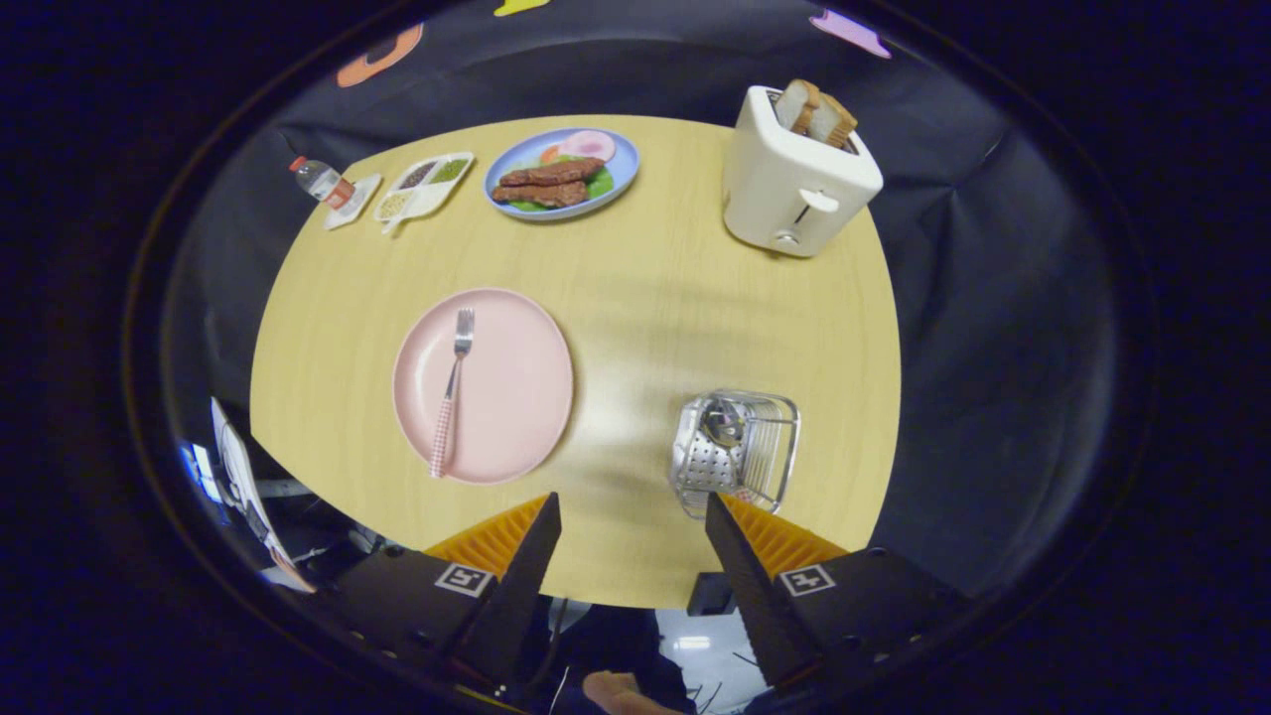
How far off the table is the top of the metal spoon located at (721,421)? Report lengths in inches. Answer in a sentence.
Its top is 2.0 inches up.
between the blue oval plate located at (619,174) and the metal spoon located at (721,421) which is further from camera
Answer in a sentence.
The blue oval plate lies farther out.
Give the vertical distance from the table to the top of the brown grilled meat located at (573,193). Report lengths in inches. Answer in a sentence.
Its top is 1.5 inches up.
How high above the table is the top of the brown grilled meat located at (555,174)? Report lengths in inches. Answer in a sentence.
Its top is 1.8 inches up.
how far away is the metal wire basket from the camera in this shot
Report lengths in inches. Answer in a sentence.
The camera is 11.3 inches from the metal wire basket.
